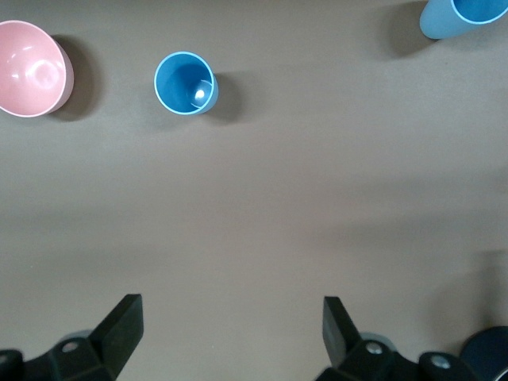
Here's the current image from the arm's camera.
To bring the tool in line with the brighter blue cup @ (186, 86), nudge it left.
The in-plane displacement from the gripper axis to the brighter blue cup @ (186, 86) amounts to 3.8 inches to the left and 7.3 inches up.
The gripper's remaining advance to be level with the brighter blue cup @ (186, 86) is 13.4 inches.
